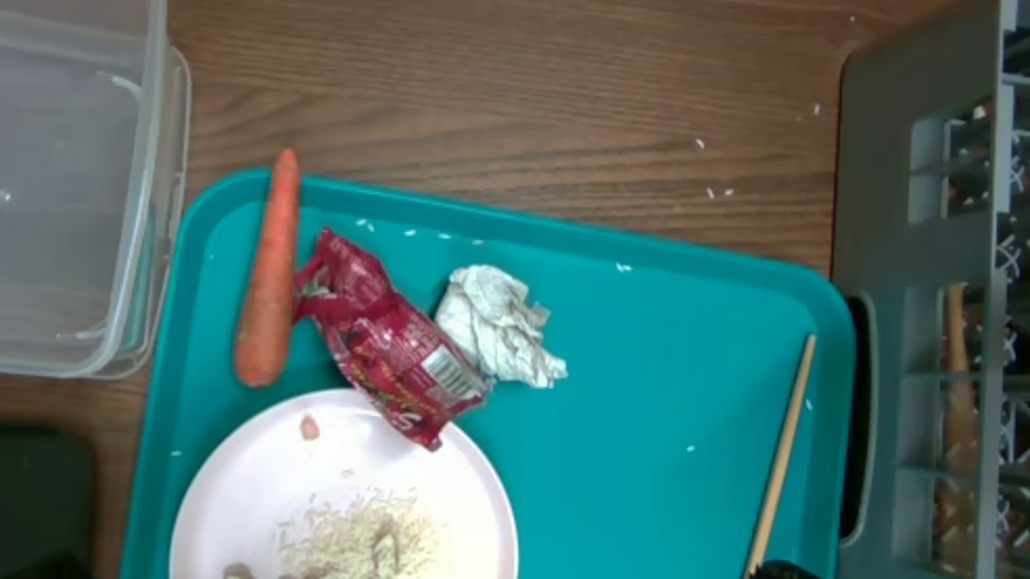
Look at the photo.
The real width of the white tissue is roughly 42 mm.
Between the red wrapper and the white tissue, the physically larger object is the red wrapper.
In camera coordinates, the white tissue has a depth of 364 mm.
